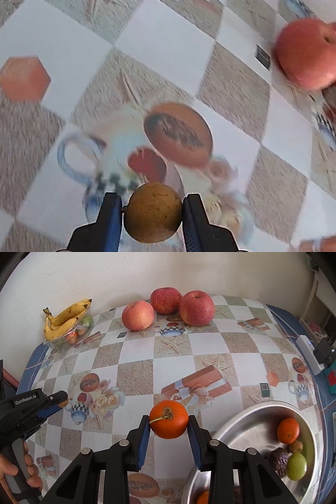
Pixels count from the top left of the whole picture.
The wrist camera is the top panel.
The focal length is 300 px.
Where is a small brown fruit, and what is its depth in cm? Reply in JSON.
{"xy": [152, 212], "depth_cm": 11.3}
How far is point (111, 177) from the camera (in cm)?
17.3
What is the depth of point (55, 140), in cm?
16.4
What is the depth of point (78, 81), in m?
0.179
